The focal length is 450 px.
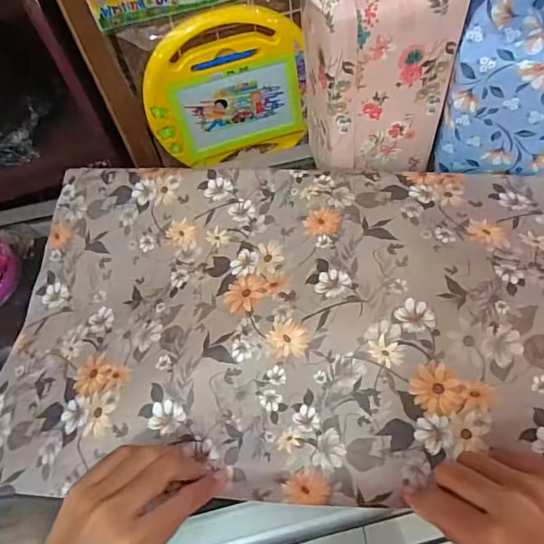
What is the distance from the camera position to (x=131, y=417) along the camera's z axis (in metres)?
0.341

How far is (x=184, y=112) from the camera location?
2.334 feet

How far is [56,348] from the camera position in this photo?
0.407m

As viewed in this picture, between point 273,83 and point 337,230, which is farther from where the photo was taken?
point 273,83

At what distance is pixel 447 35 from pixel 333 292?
22.3 cm

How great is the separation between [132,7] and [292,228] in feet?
1.377

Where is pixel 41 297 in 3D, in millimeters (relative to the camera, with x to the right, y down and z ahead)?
(-221, 24, 438)

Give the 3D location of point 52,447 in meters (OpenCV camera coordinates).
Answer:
(-0.165, 0.131, 0.348)

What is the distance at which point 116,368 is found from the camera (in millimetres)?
368

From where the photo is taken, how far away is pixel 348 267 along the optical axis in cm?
35.3

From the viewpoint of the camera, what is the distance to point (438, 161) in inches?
18.14

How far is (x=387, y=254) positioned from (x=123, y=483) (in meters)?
0.241

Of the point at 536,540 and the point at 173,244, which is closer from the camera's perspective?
the point at 536,540

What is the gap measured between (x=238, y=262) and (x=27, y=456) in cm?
21.8

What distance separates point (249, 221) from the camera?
413 millimetres

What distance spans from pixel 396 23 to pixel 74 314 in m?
0.368

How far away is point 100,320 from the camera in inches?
16.05

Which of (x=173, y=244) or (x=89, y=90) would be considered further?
(x=89, y=90)

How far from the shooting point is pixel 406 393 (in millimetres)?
319

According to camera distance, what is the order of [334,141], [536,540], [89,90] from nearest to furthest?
1. [536,540]
2. [334,141]
3. [89,90]

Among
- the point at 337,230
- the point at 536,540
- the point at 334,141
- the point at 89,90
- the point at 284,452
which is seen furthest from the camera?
the point at 89,90

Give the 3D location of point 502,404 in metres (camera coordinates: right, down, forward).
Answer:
(0.157, 0.090, 0.307)

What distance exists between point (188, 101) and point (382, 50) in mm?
430
